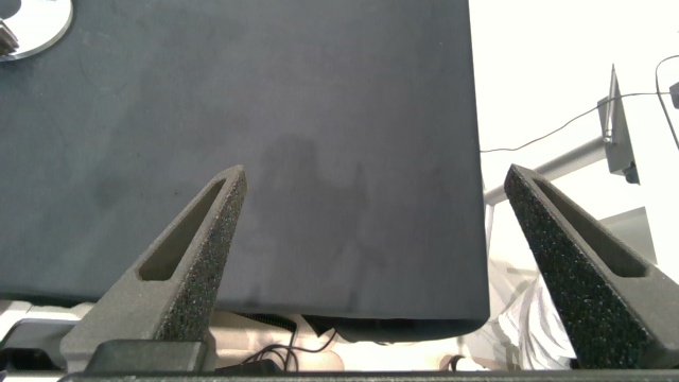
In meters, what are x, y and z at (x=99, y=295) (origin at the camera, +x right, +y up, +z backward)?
(-0.230, -0.098, -0.321)

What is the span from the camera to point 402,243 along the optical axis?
15.93 inches

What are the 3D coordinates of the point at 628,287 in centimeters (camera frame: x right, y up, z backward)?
(6.2, -2.1, -7.4)

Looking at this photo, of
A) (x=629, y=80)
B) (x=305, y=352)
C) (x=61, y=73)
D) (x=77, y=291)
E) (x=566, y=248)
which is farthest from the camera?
(x=305, y=352)

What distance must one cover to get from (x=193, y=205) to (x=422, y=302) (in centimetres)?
34.3

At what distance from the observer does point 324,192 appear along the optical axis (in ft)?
1.32

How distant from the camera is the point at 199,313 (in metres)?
0.09

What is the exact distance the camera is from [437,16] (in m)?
0.53

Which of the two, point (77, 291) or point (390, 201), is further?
point (390, 201)

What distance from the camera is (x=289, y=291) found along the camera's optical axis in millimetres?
361

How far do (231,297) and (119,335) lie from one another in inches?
11.96

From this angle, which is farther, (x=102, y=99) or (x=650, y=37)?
(x=650, y=37)

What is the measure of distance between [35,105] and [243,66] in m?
0.22

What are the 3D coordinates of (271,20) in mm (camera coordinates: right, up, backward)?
(-97, 226, -454)

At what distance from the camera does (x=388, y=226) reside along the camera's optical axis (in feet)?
1.33

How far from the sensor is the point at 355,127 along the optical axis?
0.43m

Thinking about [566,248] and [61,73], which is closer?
[566,248]

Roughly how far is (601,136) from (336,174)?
60.7cm

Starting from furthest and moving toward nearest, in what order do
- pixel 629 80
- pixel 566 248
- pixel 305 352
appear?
pixel 305 352 > pixel 629 80 > pixel 566 248

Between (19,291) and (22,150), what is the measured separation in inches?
5.41

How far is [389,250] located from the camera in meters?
0.40

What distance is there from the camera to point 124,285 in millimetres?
74

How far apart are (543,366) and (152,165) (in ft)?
2.96
